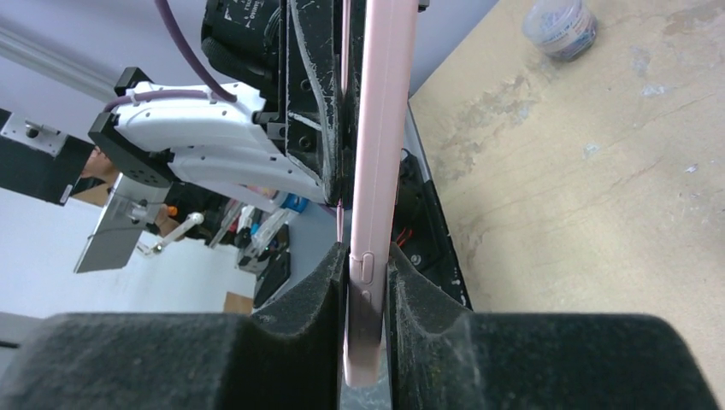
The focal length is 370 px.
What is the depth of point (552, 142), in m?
0.39
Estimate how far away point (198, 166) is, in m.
0.44
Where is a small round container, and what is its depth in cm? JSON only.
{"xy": [560, 21], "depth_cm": 37.6}
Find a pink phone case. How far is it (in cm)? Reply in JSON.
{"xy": [376, 208], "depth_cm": 10.6}
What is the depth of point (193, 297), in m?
2.58
